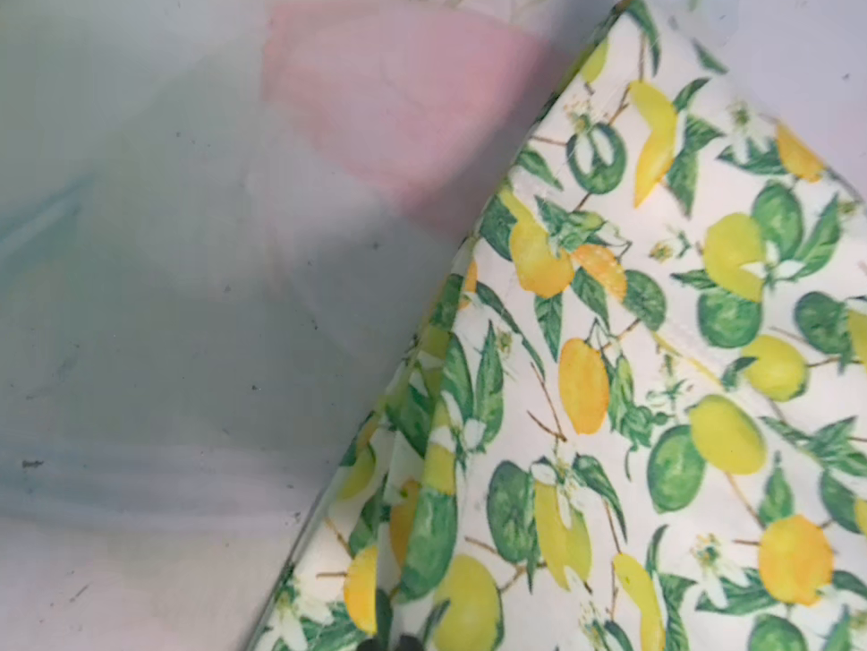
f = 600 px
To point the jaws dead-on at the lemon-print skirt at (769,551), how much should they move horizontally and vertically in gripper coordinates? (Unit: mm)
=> right: 113 mm / down: 58 mm
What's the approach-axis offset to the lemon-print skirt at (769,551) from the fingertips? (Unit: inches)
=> 2.6 in
